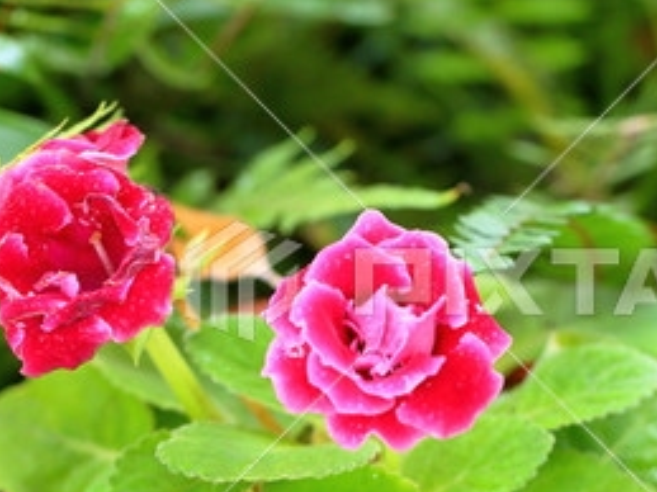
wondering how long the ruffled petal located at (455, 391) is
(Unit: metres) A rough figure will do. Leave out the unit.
0.03
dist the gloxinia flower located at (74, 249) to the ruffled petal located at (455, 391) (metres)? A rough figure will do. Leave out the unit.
0.11
